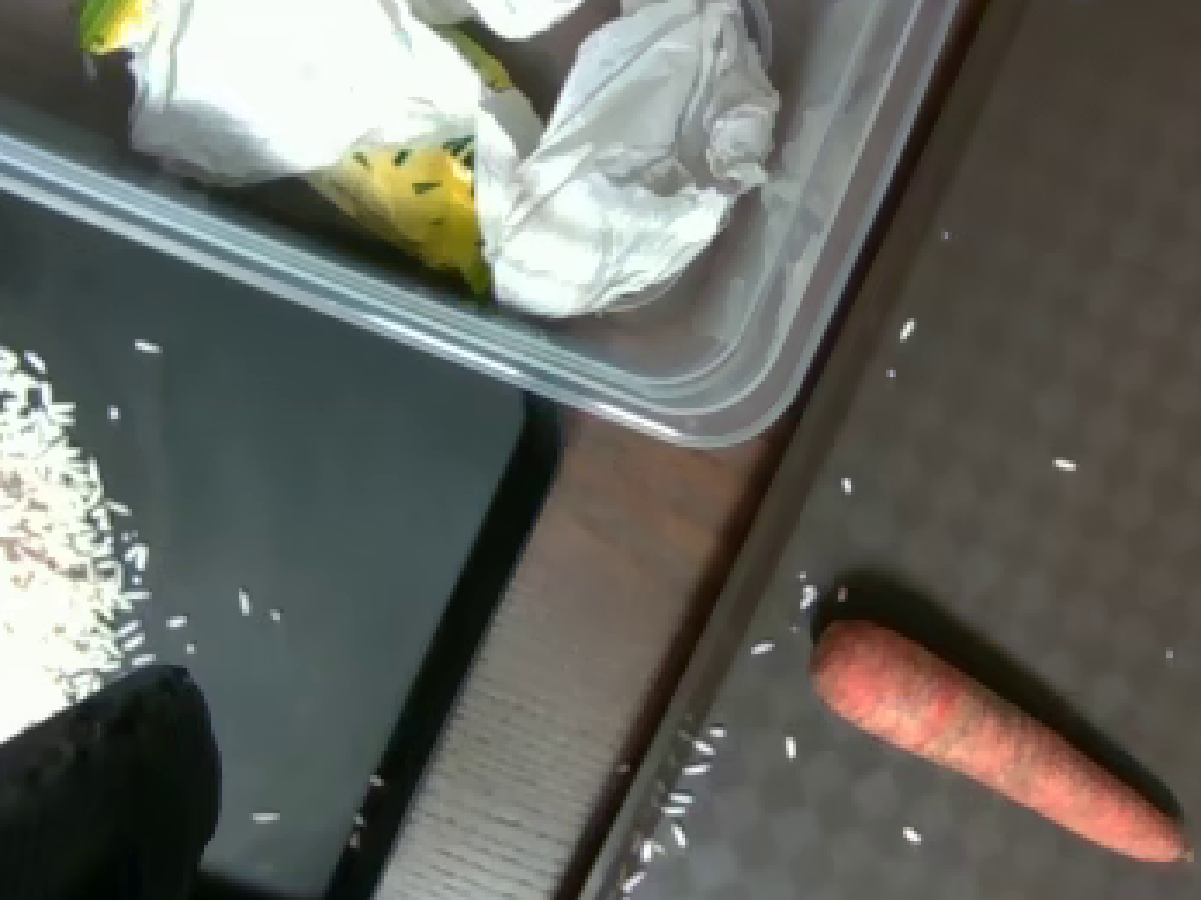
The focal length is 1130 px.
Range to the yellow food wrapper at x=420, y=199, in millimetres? That's 283 millimeters.
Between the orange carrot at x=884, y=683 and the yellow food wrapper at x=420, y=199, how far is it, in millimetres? My estimate is 182 millimeters.
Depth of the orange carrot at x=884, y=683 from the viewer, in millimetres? The depth is 314 millimeters.
